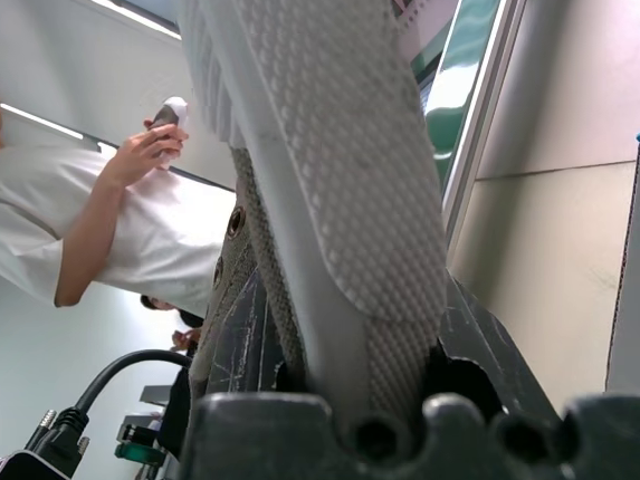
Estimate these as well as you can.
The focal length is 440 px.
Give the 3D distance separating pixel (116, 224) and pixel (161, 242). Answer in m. About 0.102 m apart.
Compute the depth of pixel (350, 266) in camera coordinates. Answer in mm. It's roughly 63 mm from the lens.
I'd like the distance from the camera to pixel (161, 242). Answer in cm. Roughly 95.5 cm.
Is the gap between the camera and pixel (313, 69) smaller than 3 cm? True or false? False.
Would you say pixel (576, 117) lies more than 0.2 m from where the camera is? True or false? True.
